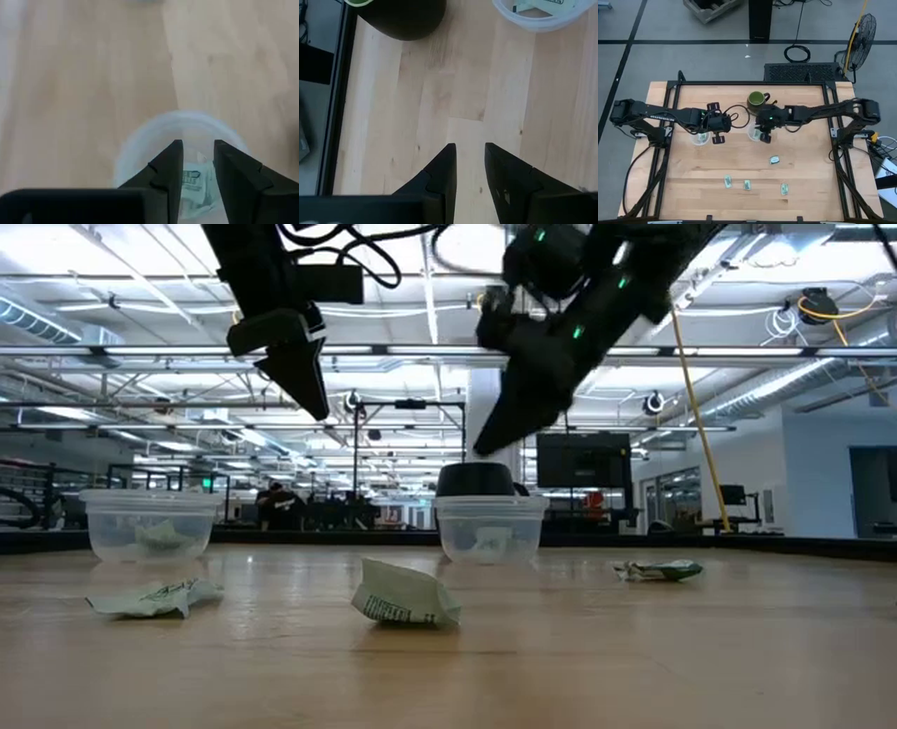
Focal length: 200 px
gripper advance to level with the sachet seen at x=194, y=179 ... 6.2cm.
